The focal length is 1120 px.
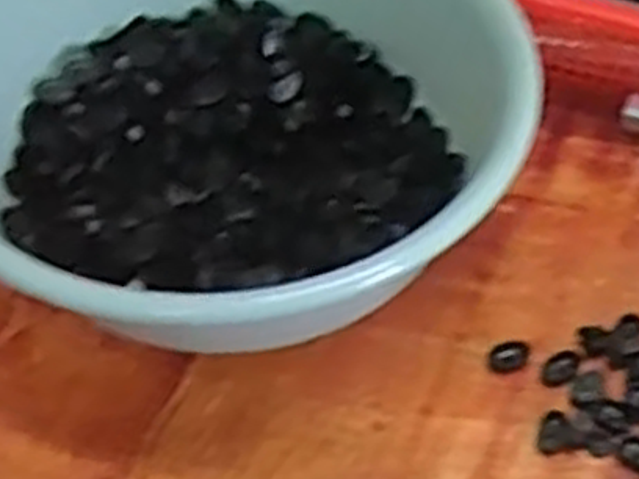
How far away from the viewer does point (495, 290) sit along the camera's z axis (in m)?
0.581

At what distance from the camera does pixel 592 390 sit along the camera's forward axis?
1.749ft

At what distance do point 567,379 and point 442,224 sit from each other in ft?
0.373

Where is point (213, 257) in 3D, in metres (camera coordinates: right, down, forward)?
(-0.053, 0.010, 0.571)

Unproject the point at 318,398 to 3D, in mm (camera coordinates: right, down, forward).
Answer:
(0, 78, 543)

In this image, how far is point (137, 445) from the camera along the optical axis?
532mm

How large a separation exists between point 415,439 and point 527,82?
0.180 metres

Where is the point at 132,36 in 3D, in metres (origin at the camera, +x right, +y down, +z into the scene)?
(-0.108, -0.117, 0.668)

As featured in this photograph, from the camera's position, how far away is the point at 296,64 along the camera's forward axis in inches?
25.36

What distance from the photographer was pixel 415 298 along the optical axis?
0.578 m

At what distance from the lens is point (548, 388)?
1.770 ft

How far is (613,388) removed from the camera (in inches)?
20.94

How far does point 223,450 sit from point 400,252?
5.18 inches

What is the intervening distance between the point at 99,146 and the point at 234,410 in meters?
0.180

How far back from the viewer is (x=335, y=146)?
622mm

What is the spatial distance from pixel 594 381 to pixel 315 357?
13.9 centimetres

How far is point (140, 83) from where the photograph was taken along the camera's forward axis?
64.2 cm

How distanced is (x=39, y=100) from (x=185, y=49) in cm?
8.6
